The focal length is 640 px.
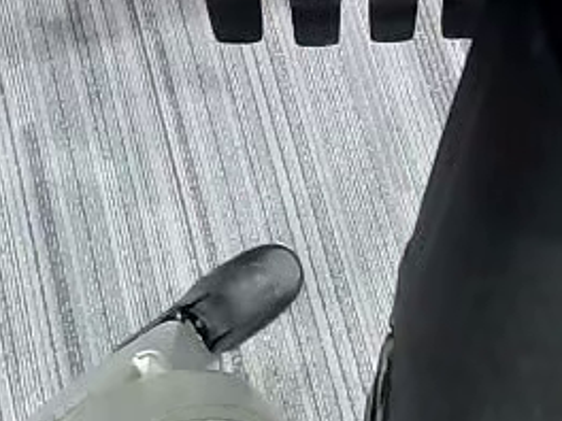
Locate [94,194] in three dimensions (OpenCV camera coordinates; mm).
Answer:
(-173, -18, 638)

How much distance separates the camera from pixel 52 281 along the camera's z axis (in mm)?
631

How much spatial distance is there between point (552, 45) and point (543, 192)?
13 mm

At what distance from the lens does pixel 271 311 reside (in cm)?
61.8

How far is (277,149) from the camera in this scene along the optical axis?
64.3cm

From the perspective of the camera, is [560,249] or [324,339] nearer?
[560,249]

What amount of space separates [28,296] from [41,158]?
12.7 cm

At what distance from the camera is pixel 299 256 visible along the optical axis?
634 mm

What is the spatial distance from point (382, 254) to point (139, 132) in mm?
265

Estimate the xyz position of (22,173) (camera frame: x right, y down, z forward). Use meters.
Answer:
(-0.240, -0.038, 0.639)

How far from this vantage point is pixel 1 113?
643 mm

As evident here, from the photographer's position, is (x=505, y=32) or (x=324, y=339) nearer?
(x=505, y=32)

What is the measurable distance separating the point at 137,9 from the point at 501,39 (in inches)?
25.56

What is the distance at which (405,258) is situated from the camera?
2.95 inches

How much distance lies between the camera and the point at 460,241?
62 mm

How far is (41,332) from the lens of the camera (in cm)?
62.8

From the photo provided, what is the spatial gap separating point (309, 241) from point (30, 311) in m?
0.258

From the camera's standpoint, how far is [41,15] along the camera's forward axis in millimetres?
650

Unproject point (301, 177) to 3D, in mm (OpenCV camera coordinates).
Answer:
(22, -34, 641)

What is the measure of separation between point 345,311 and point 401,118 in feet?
0.658
